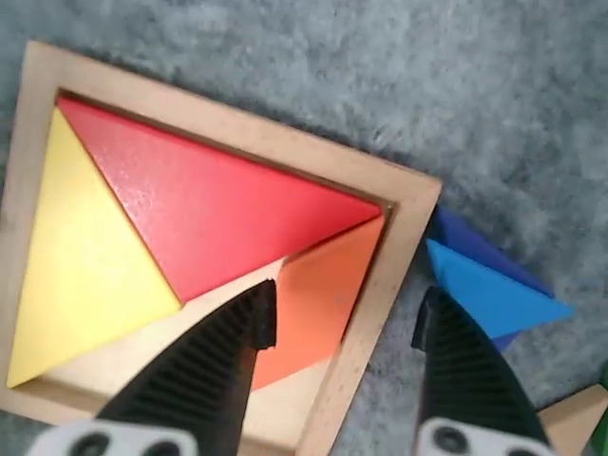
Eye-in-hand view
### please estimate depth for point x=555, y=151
13.0 cm

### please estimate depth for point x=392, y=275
13.2 cm

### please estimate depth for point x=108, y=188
12.6 cm

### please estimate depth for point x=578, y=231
13.6 cm

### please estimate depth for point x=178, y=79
12.5 cm

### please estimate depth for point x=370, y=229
12.7 cm

